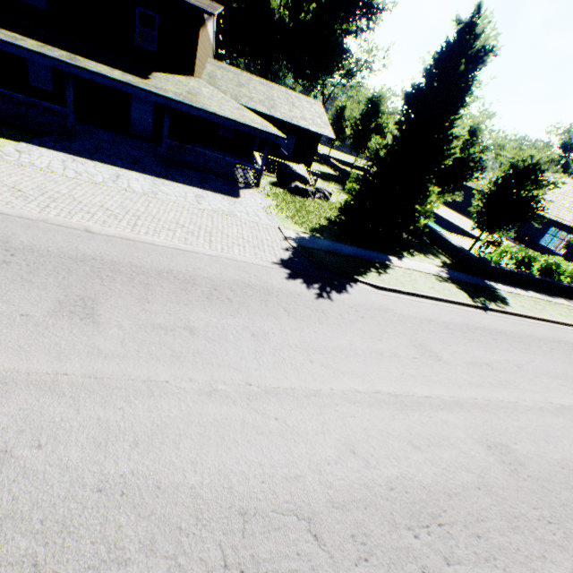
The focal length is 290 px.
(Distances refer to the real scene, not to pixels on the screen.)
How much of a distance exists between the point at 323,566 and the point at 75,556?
8.33ft

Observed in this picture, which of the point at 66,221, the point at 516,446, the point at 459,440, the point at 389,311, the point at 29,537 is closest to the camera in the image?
the point at 29,537

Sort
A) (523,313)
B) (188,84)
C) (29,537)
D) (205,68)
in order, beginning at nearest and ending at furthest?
(29,537) < (523,313) < (188,84) < (205,68)

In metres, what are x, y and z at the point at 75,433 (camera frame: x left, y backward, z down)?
(2.60, -3.53, 1.82)

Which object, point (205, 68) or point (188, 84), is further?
point (205, 68)

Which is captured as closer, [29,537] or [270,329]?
[29,537]

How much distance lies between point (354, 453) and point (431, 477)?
4.33 ft

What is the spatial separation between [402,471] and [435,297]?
25.3ft

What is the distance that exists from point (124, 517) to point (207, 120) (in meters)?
24.7

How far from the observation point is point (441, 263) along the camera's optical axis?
15.3m

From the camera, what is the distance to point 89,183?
9742mm

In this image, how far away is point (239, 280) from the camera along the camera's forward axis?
756cm

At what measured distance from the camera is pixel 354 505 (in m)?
3.86

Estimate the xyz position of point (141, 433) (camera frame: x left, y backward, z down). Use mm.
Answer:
(1900, -3766, 1936)

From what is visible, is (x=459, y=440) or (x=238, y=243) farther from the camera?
(x=238, y=243)

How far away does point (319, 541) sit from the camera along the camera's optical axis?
341 centimetres

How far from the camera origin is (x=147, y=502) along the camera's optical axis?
320 cm

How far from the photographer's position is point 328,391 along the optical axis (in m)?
5.36

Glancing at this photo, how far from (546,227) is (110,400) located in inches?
1593

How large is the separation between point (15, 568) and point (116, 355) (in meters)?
2.51

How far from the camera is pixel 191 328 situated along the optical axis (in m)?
5.61

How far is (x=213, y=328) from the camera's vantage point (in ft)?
19.0

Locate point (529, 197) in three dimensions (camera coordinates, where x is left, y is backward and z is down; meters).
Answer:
(-11.88, -14.01, -4.36)
